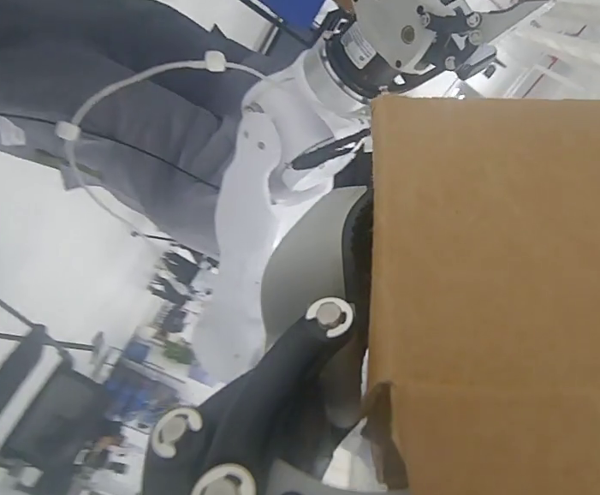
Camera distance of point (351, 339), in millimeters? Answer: Approx. 85mm
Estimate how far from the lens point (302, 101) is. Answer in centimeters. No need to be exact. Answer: Approx. 36cm
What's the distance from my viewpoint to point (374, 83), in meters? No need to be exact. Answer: Approx. 0.31m
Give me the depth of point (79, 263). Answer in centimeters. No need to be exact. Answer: Approx. 294cm
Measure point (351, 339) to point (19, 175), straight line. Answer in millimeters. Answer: Approx. 2221mm
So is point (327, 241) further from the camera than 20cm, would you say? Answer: No
